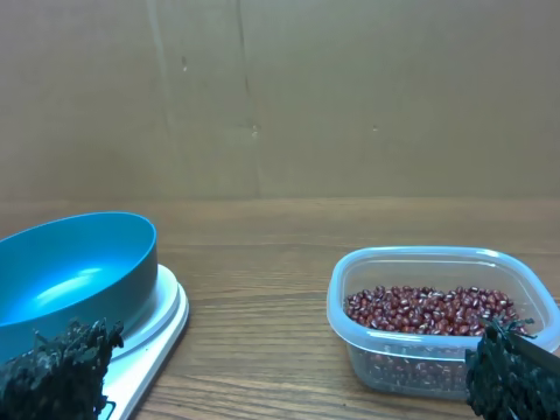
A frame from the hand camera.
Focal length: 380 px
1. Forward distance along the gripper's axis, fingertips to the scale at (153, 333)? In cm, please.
18.1 cm.
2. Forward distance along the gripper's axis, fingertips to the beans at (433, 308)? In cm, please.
17.3 cm.
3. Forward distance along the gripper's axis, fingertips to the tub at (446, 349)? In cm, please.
10.7 cm.
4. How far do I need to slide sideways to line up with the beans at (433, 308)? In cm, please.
11.0 cm to the right.
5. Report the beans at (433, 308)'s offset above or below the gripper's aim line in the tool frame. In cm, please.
12.9 cm down.
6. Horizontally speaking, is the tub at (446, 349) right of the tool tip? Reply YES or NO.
YES.
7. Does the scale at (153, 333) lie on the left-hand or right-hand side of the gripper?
Left.
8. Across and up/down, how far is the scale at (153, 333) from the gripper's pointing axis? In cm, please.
12.5 cm to the left; 16.4 cm down.
